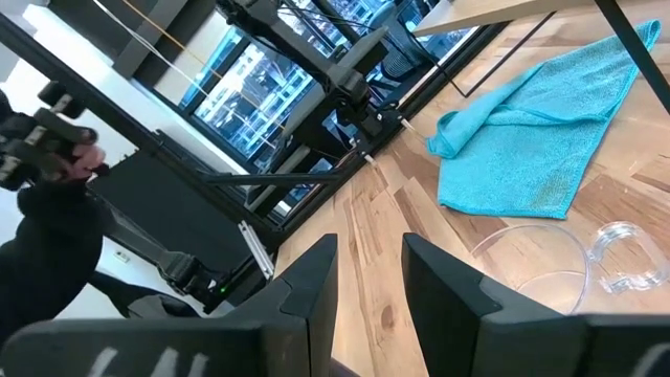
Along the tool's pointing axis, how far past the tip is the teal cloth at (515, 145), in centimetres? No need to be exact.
29 centimetres.
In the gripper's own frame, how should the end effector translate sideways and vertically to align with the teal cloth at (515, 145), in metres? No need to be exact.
0.19 metres to the right; 0.03 metres down.
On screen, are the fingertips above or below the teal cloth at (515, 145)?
Below.
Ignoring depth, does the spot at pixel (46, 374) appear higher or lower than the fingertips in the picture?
Lower.
